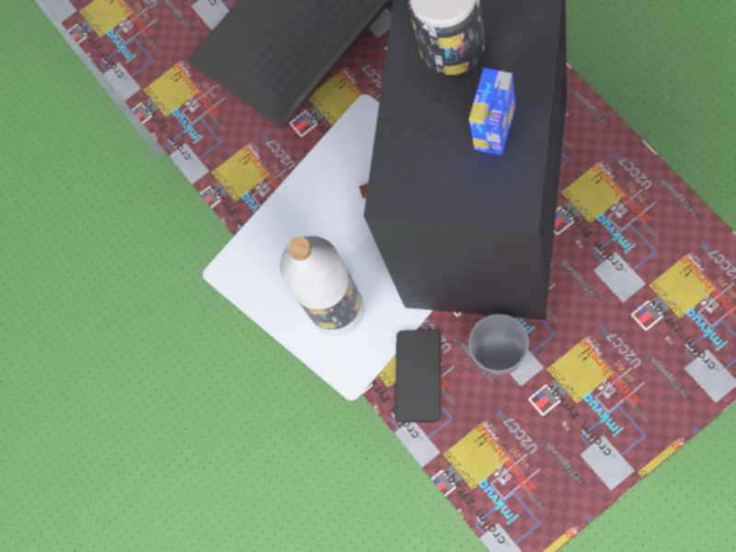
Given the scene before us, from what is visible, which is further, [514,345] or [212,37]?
[212,37]

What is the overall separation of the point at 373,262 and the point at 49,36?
1.517m

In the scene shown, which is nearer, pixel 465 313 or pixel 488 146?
pixel 488 146

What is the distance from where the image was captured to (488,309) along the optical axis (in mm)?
2009

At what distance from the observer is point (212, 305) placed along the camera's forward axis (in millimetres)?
2970

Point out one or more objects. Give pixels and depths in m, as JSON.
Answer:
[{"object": "box", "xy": [492, 110], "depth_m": 1.590}, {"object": "laptop", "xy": [281, 50], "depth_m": 2.223}]

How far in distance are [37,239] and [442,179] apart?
1.659 m

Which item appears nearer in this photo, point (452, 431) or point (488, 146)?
point (488, 146)

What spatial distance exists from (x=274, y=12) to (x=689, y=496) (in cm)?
129.8

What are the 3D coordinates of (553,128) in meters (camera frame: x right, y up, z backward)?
(0.268, 0.214, -1.892)

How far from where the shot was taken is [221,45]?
2.244 meters

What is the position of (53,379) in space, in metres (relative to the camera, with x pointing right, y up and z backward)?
(-0.714, -0.235, -2.974)

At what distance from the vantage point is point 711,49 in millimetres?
2974

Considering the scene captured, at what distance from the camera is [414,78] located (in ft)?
5.664

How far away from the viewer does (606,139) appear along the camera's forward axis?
2100 mm

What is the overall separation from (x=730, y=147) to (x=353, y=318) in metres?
1.250

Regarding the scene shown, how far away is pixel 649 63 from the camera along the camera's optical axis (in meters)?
2.986

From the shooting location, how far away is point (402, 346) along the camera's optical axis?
80.25 inches
